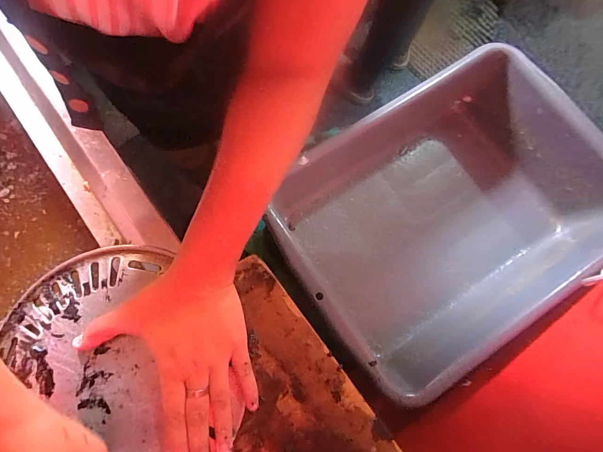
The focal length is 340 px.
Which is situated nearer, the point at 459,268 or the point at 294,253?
the point at 294,253

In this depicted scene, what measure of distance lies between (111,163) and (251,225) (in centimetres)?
20.7

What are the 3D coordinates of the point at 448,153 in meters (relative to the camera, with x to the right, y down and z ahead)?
(0.308, -0.154, 0.737)

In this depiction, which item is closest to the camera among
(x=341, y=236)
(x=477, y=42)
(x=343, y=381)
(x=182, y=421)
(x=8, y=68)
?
(x=182, y=421)

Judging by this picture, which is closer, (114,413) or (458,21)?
(114,413)

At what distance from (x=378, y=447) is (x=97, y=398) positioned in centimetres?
25.0

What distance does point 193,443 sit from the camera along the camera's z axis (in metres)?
0.28

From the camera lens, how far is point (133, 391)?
0.28m

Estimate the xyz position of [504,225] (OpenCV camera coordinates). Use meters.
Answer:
(0.418, 0.000, 0.731)

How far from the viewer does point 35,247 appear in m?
0.42

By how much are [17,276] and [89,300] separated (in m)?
0.19

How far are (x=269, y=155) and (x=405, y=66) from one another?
1512 millimetres

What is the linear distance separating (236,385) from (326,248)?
0.37 meters

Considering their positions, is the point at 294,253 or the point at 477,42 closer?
the point at 294,253

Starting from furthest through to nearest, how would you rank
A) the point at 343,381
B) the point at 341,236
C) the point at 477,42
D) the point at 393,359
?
the point at 477,42
the point at 341,236
the point at 393,359
the point at 343,381

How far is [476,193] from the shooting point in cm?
73.7

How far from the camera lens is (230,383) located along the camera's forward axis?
29.2 cm

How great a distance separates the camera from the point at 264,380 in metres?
0.31

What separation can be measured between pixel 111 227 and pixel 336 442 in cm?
32.0

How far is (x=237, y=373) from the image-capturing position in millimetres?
294

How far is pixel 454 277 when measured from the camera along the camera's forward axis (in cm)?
67.8

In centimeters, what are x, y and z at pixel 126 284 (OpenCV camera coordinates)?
(-16.8, 5.6, 31.5)

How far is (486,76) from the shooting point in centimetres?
66.0
